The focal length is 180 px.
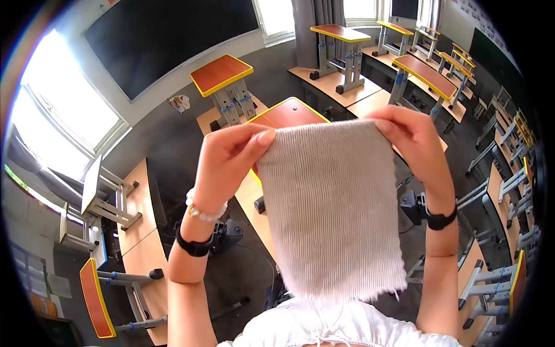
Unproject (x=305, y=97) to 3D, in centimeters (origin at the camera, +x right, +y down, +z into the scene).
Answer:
(29.8, -83.1, 153.3)

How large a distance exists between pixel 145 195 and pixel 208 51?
1017 millimetres

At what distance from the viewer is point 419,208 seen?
8.37 inches

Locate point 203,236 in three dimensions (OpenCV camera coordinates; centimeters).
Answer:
(-9.9, 7.3, 22.8)

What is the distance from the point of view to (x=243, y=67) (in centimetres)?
63.5

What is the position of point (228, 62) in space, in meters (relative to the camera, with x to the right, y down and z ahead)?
(-0.211, -0.567, 0.665)

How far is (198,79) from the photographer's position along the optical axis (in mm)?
662

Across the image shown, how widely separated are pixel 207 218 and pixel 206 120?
1062 millimetres

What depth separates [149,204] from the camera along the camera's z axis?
0.93m

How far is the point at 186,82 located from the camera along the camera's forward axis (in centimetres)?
90.9

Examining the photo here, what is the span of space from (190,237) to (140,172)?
4.116 ft

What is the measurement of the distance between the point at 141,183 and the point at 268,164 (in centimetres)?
127.6

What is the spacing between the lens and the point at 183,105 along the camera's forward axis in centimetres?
103.6

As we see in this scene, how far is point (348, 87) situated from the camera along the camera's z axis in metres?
1.01

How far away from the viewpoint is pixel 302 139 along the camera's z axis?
0.519 feet

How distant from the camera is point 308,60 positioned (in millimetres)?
1141
